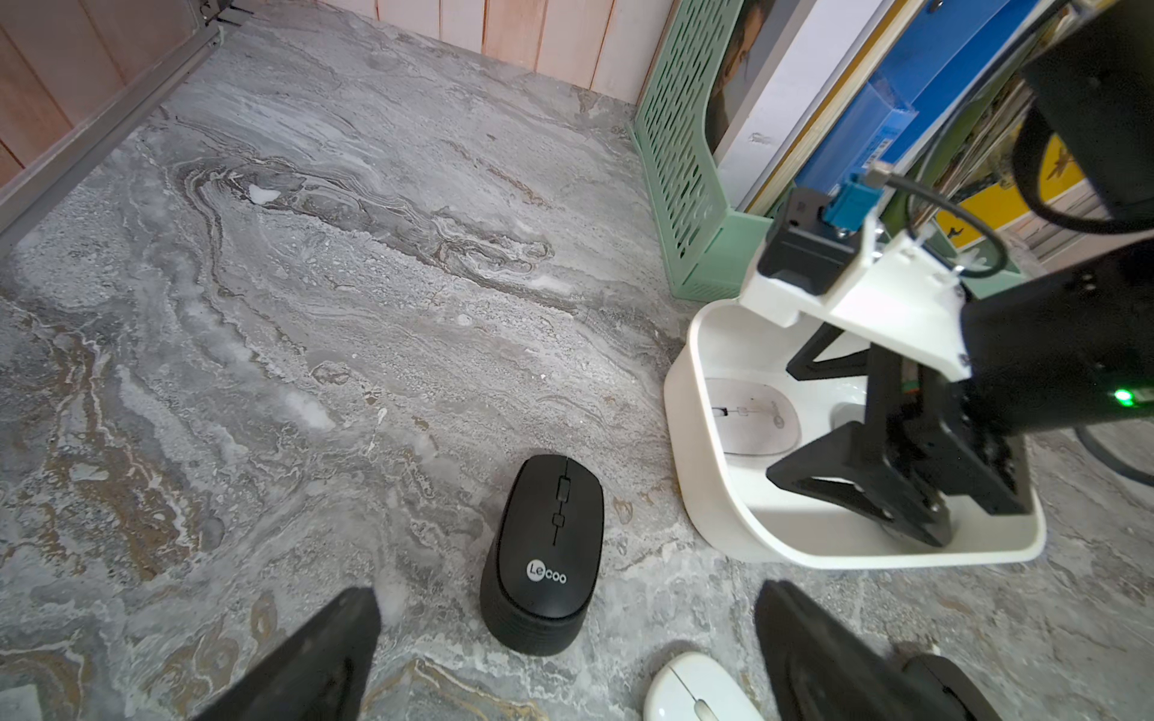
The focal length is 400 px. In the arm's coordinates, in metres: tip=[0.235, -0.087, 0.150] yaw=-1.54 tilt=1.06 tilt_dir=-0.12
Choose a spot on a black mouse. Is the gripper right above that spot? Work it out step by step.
Black mouse: at (538, 577)
Spot straight below the gripper: (503, 621)
Error right in the image ≈ 0.015 m
Error up in the image ≈ 0.018 m
Image right, in the arm's axes = (cos(yaw), sin(yaw)) = (cos(-1.54), sin(-1.54)) = (0.031, -1.000)
Image up, in the arm's axes = (-sin(yaw), cos(yaw)) = (1.000, 0.031)
Move = error right × image right + error up × image up = 0.015 × (0.031, -1.000) + 0.018 × (1.000, 0.031) = (0.018, -0.014) m
Goal = tip + move = (0.235, -0.087) + (0.018, -0.014) = (0.253, -0.101) m
Distance to move = √(0.018² + (-0.014)²) = 0.023 m
Lined up (within 0.02 m)? 0.023 ≥ 0.02, so no
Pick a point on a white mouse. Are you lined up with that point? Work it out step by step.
White mouse: at (695, 692)
Spot straight below the gripper: (503, 621)
Error right in the image ≈ 0.099 m
Error up in the image ≈ -0.028 m
Image right, in the arm's axes = (cos(yaw), sin(yaw)) = (cos(-1.54), sin(-1.54)) = (0.031, -1.000)
Image up, in the arm's axes = (-sin(yaw), cos(yaw)) = (1.000, 0.031)
Move = error right × image right + error up × image up = 0.099 × (0.031, -1.000) + (-0.028) × (1.000, 0.031) = (-0.025, -0.100) m
Goal = tip + move = (0.235, -0.087) + (-0.025, -0.100) = (0.210, -0.187) m
Distance to move = √((-0.025)² + (-0.100)²) = 0.103 m
Lined up (within 0.02 m)? 0.103 ≥ 0.02, so no
